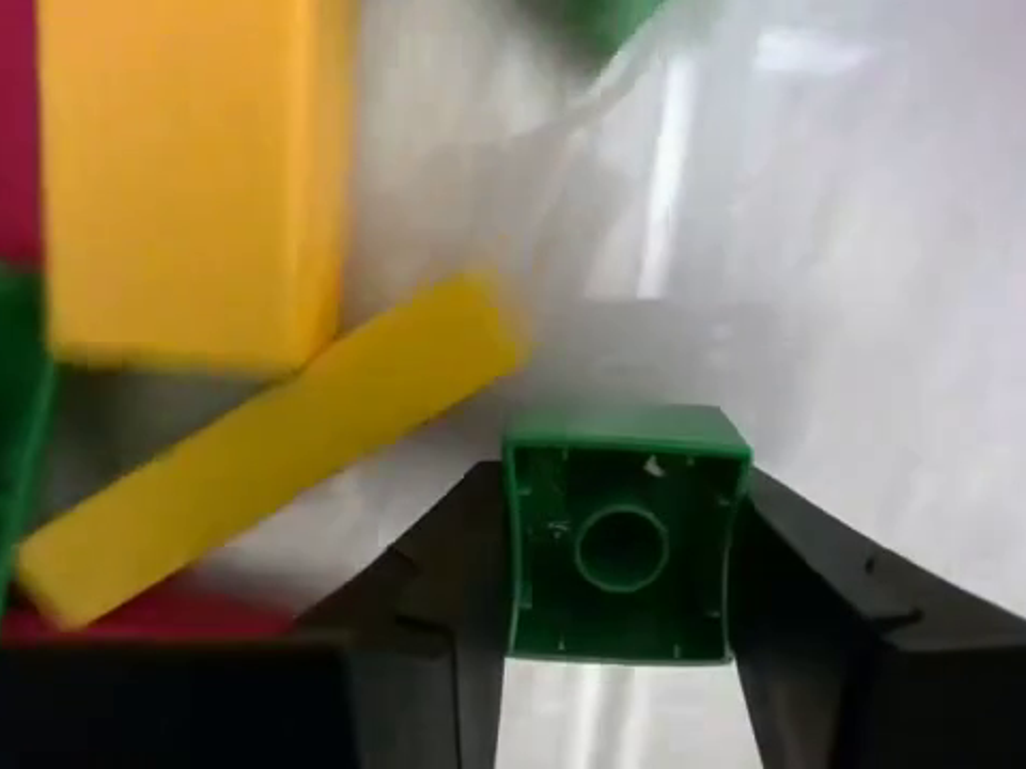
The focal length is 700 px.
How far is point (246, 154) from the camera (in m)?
0.08
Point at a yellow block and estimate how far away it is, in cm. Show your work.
Pixel: (439, 344)
Endpoints: (31, 592), (503, 308)
Apparent size = √((503 − 31)² + (592 − 308)²) = 551 px
True size ≈ 7.6 cm
Distance from the camera = focal length × true size ÷ apparent size = 700 × 7.6 ÷ 551 = 9.7 cm
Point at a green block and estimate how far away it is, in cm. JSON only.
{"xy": [625, 473], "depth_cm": 9.2}
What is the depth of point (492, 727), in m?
0.09
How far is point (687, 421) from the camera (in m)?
0.10
